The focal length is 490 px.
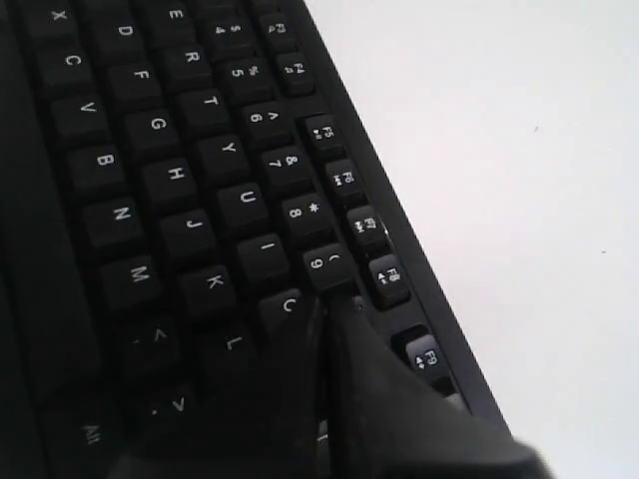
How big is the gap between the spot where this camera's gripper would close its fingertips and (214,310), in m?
0.041

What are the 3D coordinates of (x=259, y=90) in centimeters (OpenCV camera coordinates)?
(-2.2, -4.7, 17.9)

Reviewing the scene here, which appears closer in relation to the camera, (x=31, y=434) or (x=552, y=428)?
(x=31, y=434)

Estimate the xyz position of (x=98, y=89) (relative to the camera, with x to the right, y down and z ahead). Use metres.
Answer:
(-0.073, -0.043, 0.164)

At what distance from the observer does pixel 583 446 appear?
192 millimetres

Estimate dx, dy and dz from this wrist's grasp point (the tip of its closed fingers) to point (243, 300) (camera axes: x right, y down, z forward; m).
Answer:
(-0.025, -0.009, 0.029)

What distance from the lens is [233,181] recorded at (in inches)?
6.47

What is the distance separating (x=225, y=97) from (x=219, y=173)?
0.033 metres

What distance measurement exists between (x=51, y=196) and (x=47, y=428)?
0.063m

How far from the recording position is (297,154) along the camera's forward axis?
17.2 centimetres

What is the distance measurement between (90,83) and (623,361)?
0.778 ft

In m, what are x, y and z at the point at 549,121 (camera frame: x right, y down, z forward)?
(0.119, -0.050, 0.256)

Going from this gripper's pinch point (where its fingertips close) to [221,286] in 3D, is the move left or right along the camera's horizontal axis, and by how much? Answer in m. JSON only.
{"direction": "left", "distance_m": 0.031}

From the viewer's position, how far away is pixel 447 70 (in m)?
0.245

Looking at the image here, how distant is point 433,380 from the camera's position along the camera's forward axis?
0.155 meters

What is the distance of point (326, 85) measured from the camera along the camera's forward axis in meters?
0.192

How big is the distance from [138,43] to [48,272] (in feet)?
0.276

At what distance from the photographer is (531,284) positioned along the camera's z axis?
0.213 metres

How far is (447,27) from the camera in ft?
0.845

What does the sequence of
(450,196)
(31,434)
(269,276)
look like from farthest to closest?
(450,196), (269,276), (31,434)

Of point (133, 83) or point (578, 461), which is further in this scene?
point (578, 461)

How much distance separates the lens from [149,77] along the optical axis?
167mm

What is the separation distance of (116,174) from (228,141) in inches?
1.46

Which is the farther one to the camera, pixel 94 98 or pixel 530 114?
pixel 530 114

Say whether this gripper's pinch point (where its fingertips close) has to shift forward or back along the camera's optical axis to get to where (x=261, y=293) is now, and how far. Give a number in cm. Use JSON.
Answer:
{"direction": "forward", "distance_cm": 3.2}

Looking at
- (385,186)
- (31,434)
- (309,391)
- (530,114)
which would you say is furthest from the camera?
(530,114)

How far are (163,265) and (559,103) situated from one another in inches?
8.78
